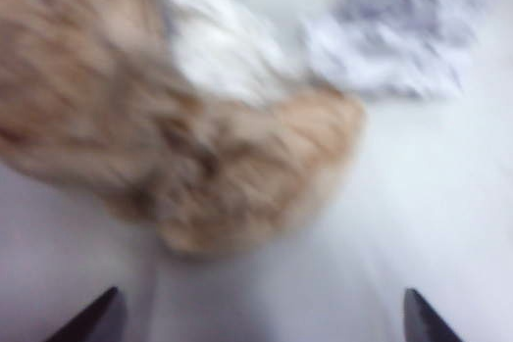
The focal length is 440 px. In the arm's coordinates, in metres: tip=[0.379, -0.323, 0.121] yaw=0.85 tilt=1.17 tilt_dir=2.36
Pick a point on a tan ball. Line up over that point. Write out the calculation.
Tan ball: at (160, 123)
Spot straight below the gripper: (248, 330)
Error right in the image ≈ -0.026 m
Error up in the image ≈ 0.031 m
Image right, in the arm's axes = (cos(yaw), sin(yaw)) = (cos(0.85), sin(0.85)) = (0.660, 0.751)
Image up, in the arm's axes = (-sin(yaw), cos(yaw)) = (-0.751, 0.660)
Move = error right × image right + error up × image up = -0.026 × (0.660, 0.751) + 0.031 × (-0.751, 0.660) = (-0.040, 0.001) m
New position = tip + move = (0.379, -0.323) + (-0.040, 0.001) = (0.339, -0.322) m
Length of the move = √((-0.040)² + 0.001²) = 0.040 m
Lined up already (within 0.02 m)? 0.040 ≥ 0.02, so no
